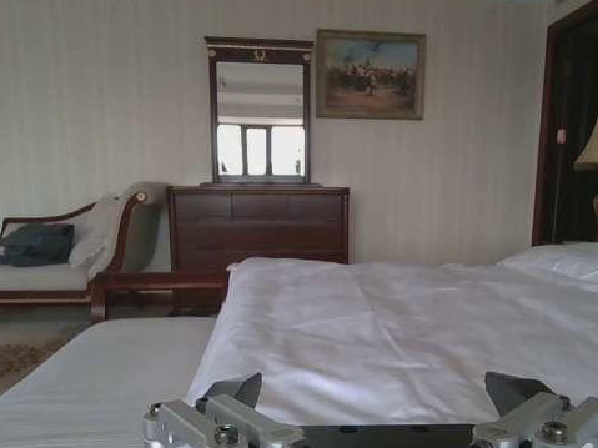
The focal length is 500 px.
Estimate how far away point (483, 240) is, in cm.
387.4
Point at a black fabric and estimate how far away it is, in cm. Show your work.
Pixel: (34, 243)
Edge pixels: (0, 245), (71, 245)
Span in pixels = 71 - 0 = 71 px
Real span ≈ 39.9 cm
Distance = focal length × real span / span in pixels = 500 × 39.9 / 71 = 281.0 cm
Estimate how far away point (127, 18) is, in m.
3.262
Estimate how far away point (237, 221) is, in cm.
312.5
